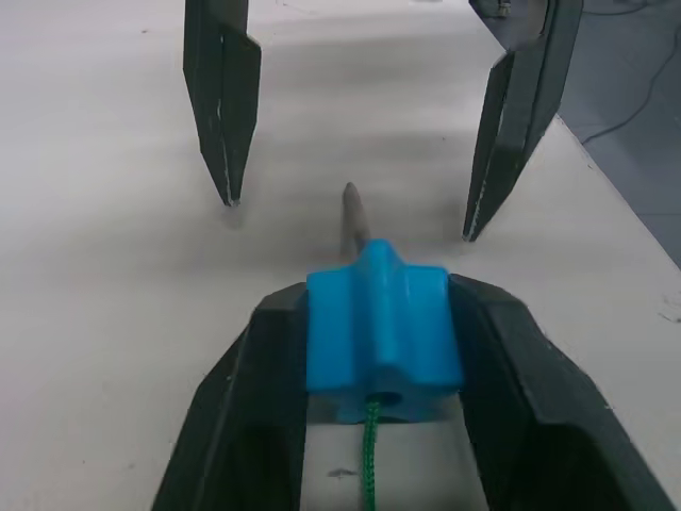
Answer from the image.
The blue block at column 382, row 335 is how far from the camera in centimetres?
About 7.5 cm

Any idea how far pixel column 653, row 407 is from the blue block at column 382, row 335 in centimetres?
About 7.0 cm

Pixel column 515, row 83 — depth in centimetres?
About 10.1 cm

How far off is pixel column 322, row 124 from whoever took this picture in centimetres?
About 17.6 cm

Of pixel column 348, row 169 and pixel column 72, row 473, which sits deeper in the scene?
Pixel column 348, row 169

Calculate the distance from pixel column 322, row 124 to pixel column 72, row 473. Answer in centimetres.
About 14.3 cm

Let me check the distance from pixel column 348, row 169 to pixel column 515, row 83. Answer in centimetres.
About 6.8 cm

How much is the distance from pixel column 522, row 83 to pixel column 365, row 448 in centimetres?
About 9.2 cm

